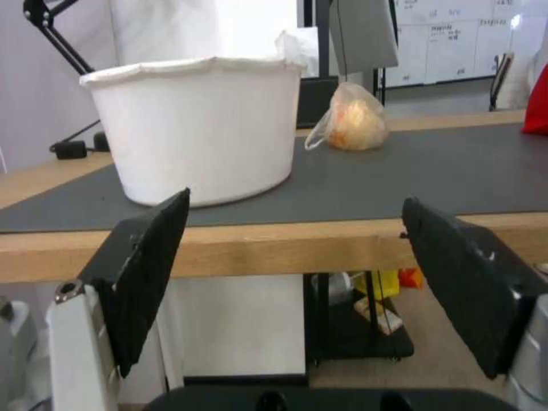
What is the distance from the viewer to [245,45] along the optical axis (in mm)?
796

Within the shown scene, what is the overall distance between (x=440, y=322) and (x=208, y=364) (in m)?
1.080

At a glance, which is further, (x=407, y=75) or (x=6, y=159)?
(x=407, y=75)

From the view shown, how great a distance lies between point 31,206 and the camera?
298 mm

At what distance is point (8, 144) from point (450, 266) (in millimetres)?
1215

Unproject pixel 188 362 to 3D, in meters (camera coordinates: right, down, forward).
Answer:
(-0.332, 0.457, 1.081)

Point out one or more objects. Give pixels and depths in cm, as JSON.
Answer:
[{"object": "bowl", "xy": [200, 125], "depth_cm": 23.3}]

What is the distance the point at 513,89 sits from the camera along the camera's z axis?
181.2 cm

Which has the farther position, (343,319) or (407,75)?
(407,75)

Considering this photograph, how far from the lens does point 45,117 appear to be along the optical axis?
2.805 ft

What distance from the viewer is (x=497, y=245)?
8.5 cm

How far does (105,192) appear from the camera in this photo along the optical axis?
327mm

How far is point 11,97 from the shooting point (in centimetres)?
84.7

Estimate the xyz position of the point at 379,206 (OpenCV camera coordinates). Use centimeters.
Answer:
(9.4, -0.1, 24.3)

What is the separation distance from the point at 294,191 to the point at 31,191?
1.123 feet

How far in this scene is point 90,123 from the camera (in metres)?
0.846

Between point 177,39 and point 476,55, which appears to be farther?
point 476,55

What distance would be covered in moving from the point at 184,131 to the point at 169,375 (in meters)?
0.955
